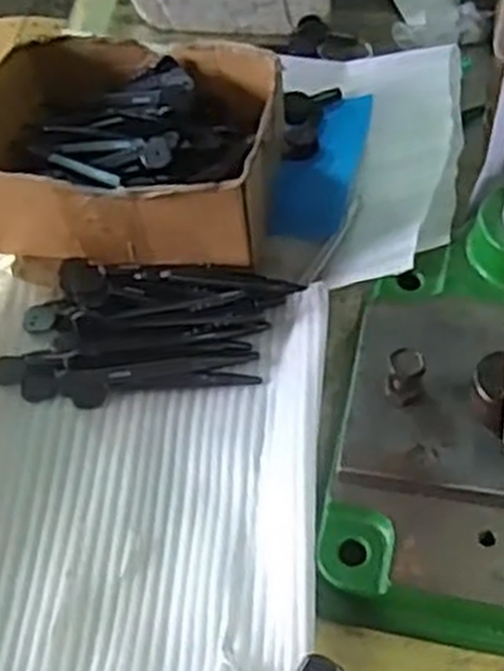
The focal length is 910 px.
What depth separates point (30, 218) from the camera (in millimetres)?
540

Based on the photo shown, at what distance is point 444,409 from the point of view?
42.9cm

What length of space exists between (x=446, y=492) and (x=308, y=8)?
40.2 centimetres

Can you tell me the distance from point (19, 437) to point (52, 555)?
7.1cm

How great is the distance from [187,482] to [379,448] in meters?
0.106

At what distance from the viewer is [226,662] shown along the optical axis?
390mm

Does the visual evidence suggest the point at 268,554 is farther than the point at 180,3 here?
No

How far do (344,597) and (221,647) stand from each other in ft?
0.192

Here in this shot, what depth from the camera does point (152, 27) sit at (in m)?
0.693

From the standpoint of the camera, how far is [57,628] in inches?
16.47

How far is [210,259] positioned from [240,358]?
61mm

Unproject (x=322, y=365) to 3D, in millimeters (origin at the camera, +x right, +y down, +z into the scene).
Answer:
(38, 16, 483)

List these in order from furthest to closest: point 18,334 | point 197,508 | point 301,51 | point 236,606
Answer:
point 301,51 > point 18,334 > point 197,508 > point 236,606

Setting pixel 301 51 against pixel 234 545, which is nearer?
pixel 234 545

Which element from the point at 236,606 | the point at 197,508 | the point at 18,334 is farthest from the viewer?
the point at 18,334

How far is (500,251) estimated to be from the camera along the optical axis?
19.24 inches

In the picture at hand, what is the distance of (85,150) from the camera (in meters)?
0.551

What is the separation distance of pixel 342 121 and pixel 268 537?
30.6 cm

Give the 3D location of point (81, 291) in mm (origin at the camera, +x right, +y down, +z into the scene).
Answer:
(-91, -22, 515)

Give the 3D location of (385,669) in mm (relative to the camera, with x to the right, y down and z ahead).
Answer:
(61, 153, 401)

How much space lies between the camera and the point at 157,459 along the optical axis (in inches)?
18.84

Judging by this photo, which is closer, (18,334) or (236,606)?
(236,606)

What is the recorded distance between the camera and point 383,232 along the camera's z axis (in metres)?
0.535
